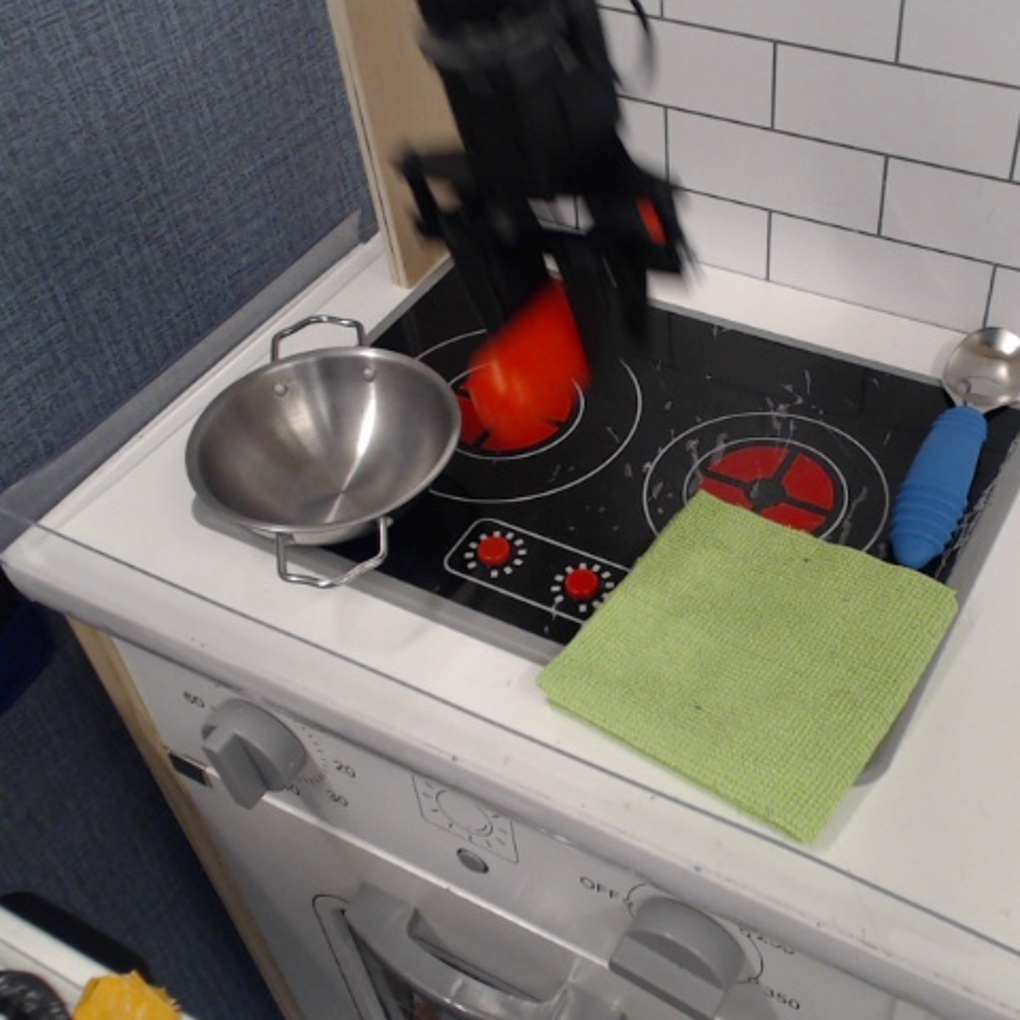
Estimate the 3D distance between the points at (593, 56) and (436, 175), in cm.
6.1
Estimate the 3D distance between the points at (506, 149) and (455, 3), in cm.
4.3
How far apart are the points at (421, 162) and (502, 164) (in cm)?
4.0
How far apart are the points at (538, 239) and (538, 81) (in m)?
0.054
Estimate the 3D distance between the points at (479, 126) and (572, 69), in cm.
3.2
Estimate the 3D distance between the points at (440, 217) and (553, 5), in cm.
8.4
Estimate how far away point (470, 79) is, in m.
0.362
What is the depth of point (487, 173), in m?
0.384
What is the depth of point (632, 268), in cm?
39.2
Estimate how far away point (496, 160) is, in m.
0.379
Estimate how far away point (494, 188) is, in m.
0.386
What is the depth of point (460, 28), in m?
0.350
